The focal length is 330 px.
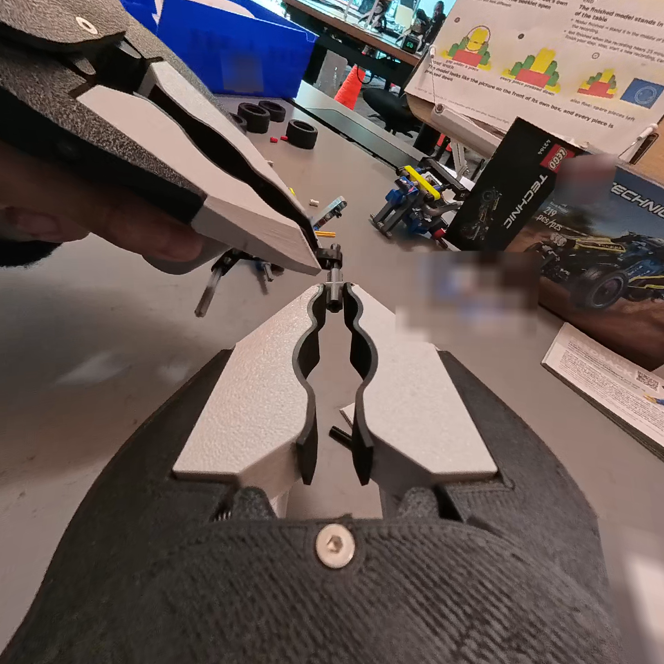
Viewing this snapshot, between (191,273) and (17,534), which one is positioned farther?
(191,273)

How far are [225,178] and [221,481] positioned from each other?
0.343ft

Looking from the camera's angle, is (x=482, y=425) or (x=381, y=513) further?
(x=381, y=513)

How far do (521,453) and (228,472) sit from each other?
59 mm

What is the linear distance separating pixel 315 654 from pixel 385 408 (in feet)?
0.144

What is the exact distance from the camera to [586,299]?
1.109ft

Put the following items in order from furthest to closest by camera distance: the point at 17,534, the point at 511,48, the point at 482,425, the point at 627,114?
the point at 511,48 → the point at 627,114 → the point at 17,534 → the point at 482,425

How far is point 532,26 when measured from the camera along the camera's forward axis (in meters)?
0.374

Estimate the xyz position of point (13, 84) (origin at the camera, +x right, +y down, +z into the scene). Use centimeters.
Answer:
(-7.7, -6.0, 7.8)

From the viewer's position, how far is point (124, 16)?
11.8cm

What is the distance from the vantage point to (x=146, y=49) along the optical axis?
0.409ft

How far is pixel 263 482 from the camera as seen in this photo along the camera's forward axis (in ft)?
0.226

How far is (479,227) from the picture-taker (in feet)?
1.204

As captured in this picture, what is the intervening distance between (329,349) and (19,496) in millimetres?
163

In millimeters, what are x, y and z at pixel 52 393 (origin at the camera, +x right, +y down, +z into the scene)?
(-132, 28, 158)

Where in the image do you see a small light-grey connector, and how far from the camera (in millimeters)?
(335,287), 143 millimeters

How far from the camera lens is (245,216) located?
122 mm

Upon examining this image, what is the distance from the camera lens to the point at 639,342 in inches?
13.00
